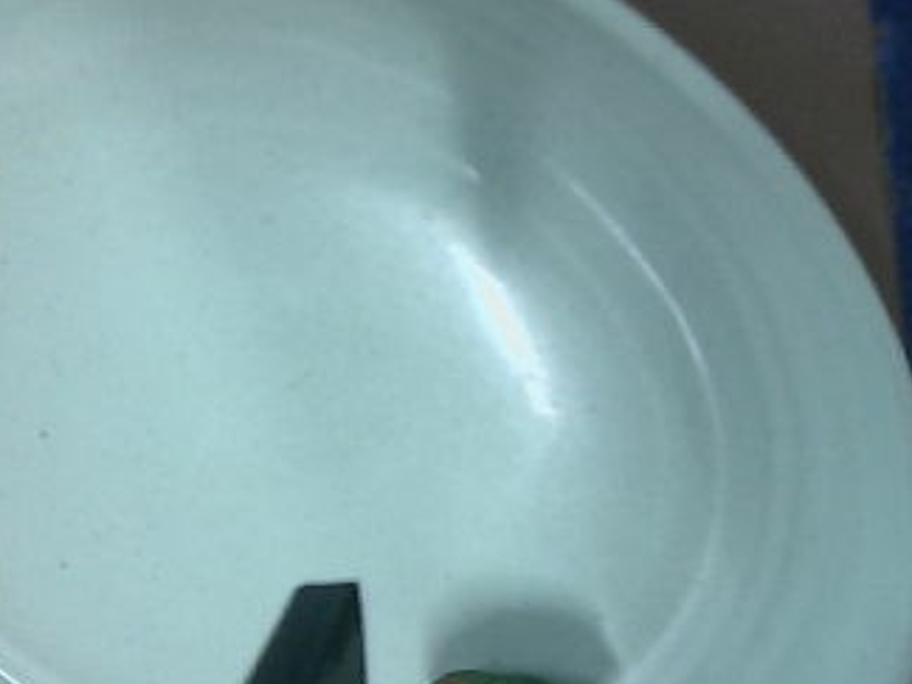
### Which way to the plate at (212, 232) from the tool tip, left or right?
left

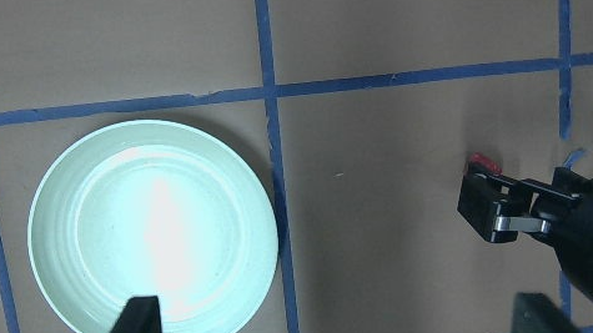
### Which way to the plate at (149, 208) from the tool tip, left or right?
left

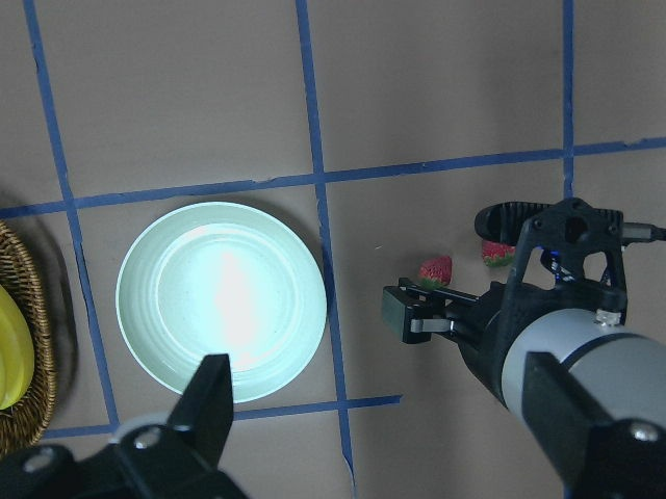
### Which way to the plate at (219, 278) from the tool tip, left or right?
left

